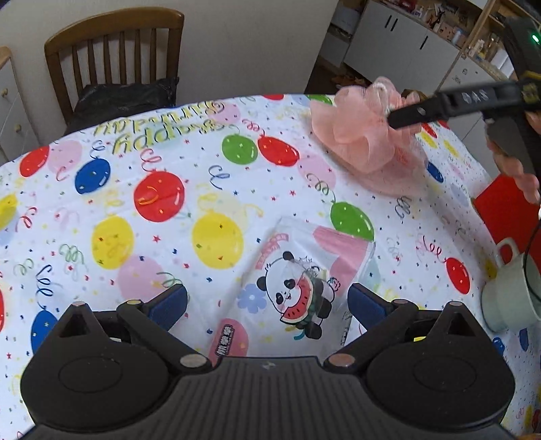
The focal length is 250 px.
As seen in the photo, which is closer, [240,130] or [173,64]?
[240,130]

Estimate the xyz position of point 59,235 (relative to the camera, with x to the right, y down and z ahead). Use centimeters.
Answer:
(-16.9, 0.8, 15.4)

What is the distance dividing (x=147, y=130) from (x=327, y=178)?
19.4 cm

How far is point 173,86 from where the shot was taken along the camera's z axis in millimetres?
694

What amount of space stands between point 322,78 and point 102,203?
2478 millimetres

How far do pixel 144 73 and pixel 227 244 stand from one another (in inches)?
31.74

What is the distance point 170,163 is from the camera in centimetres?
21.4

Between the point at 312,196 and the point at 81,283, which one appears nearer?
the point at 81,283

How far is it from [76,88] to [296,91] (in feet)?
3.445

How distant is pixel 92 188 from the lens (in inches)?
7.18

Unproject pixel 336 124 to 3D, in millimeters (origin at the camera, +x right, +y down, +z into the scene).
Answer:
(70, -102, 235)

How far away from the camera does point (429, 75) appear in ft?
4.830

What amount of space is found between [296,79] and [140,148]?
1.167m

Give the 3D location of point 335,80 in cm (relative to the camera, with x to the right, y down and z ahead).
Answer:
(65.3, -141.1, 210.5)

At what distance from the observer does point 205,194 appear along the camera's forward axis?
206mm

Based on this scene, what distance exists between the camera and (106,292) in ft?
0.479

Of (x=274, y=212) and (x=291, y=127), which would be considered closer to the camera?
(x=274, y=212)

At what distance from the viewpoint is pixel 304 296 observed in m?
0.156

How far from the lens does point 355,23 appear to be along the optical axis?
183.0 cm

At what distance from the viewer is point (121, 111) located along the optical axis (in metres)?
0.570

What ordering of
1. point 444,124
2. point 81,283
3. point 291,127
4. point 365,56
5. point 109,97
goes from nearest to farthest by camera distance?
point 81,283, point 291,127, point 444,124, point 109,97, point 365,56

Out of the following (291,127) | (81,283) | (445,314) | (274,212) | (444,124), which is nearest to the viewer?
(445,314)

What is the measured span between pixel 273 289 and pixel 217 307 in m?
0.043
